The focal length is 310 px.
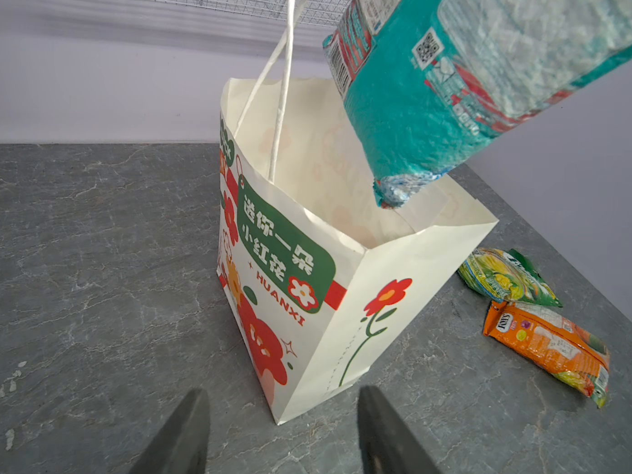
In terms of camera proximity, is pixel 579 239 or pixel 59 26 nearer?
pixel 59 26

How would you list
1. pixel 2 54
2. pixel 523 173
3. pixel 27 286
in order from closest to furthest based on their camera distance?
pixel 27 286 < pixel 2 54 < pixel 523 173

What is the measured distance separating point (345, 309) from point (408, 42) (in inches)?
5.45

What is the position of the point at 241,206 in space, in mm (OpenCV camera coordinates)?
(-58, -22, 229)

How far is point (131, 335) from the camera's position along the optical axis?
0.35 meters

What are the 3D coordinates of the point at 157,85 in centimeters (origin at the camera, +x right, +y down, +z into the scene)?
(-30.8, -27.7, 55.6)

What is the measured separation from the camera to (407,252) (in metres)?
0.19

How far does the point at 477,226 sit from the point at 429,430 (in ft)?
0.96

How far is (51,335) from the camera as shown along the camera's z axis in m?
0.32

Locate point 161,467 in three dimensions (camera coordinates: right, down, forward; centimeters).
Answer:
(-3.2, 4.5, 6.0)

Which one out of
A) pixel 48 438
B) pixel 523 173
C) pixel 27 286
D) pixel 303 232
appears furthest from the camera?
pixel 523 173

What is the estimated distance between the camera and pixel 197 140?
2.162 feet

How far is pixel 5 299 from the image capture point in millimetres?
331

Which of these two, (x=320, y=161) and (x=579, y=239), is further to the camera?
(x=579, y=239)

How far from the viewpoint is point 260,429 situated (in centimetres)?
33.3

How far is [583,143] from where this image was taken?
2.436 feet

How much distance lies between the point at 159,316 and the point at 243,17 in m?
0.51

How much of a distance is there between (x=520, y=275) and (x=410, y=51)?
0.53 meters

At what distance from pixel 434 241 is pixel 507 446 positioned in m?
0.36

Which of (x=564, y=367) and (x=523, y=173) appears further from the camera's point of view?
(x=523, y=173)

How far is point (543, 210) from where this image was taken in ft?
2.69

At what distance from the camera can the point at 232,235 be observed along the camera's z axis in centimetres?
27.5

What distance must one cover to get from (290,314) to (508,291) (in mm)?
436
